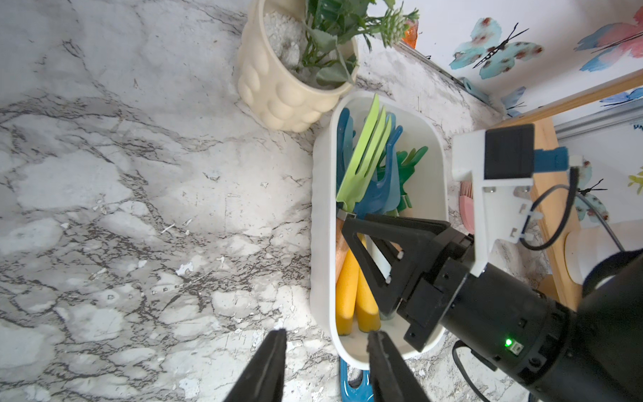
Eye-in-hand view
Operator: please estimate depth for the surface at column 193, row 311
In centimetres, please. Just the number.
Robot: 20.3
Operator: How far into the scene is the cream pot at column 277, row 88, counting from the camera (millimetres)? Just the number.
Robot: 193
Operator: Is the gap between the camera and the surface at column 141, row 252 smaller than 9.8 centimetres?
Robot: Nope.
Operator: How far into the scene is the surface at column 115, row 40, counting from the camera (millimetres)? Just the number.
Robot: 199
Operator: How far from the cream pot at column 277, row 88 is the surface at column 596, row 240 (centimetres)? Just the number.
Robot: 58.0
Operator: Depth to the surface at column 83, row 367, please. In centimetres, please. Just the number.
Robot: 16.8
